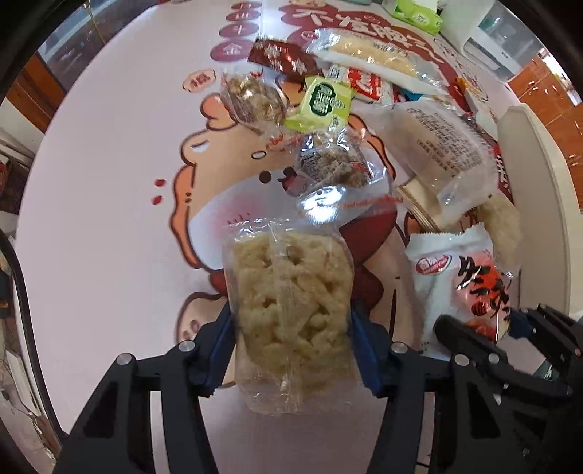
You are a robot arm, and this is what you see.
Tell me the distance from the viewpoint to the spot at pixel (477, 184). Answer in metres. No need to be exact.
Close to 0.12 m.
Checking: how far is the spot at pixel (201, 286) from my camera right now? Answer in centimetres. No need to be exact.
I'd say 14 cm.
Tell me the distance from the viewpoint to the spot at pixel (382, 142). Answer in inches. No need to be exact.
7 in, roughly.
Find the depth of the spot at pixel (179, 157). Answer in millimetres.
150 mm from the camera.
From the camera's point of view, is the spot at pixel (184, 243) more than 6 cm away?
Yes
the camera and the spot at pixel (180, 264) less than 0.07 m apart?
No
